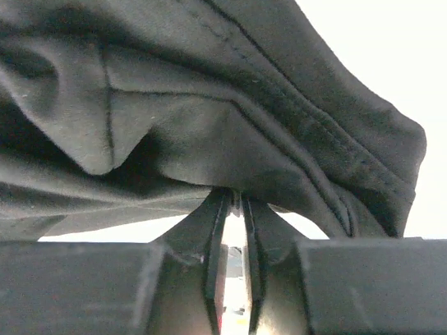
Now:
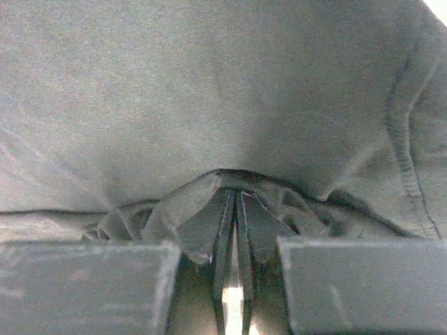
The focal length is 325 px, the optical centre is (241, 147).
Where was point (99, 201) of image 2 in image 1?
out of view
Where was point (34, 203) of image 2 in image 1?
out of view
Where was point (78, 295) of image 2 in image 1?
on the gripper
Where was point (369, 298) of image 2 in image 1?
on the gripper
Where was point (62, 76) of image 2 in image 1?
out of view
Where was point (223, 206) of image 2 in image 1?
on the gripper
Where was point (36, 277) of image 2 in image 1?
on the gripper
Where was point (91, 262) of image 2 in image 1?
on the gripper
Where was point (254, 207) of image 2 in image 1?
on the gripper
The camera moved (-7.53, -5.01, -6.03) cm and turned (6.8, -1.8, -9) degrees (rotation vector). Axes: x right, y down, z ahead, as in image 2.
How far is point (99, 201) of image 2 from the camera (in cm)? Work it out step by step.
Match in image 1: out of view, so can't triangulate
Depth by eye ≈ 19.2 cm
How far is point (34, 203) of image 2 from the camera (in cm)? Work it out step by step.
Match in image 1: out of view, so can't triangulate
Depth by eye ≈ 20.3 cm
